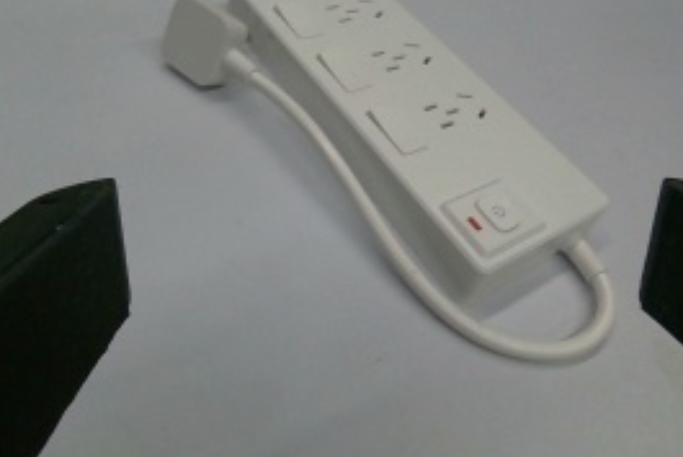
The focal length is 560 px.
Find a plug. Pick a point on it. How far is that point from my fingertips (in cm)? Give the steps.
Where the fingertips would meet: pixel (398, 206), depth ≈ 11.2 cm
Plug: pixel (204, 32), depth ≈ 26.6 cm
Forward = object depth − fingertip depth = 26.6 − 11.2 = 15.4 cm
Right of the fingertips ≈ -7.8 cm
Down from the fingertips ≈ -8.0 cm
Distance = √(forward² + right² + down²) = √(15.4² + (-7.8)² + (-8.0)²) = 19.0 cm
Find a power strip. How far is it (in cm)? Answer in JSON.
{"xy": [478, 189], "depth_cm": 23.6}
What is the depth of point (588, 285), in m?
0.249
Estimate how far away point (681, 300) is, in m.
0.087
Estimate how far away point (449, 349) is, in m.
0.214
